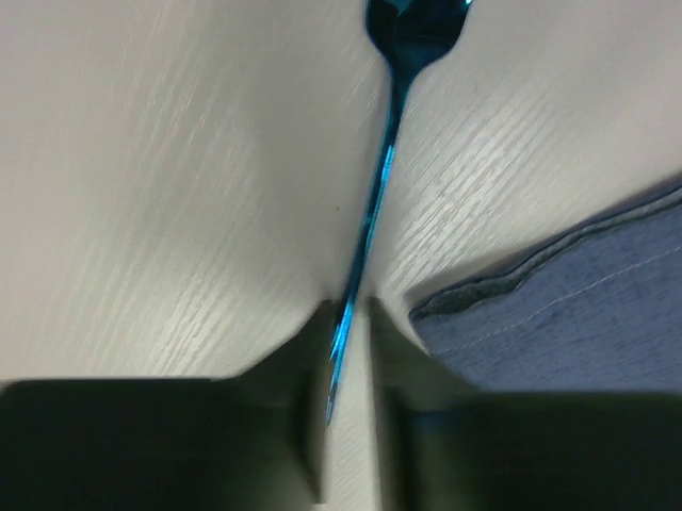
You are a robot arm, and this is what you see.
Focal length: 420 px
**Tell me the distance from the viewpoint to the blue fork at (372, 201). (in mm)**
120 mm.

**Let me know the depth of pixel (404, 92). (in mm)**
102 mm.

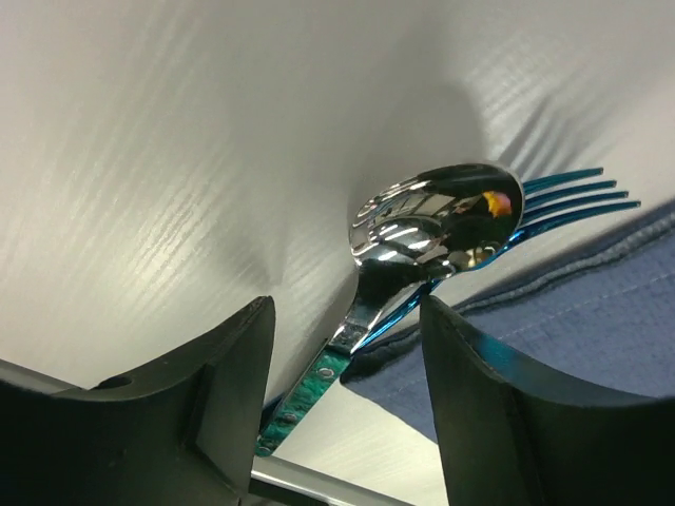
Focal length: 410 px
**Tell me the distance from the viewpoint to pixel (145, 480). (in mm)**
61 mm.

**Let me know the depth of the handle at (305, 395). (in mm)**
189 mm.

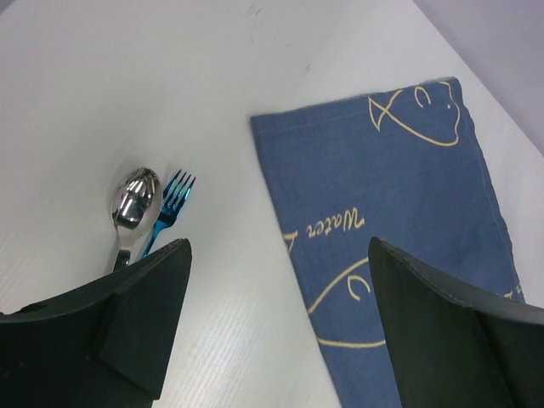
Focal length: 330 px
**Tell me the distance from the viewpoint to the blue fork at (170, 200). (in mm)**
315 mm.

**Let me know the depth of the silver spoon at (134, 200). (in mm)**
283 mm.

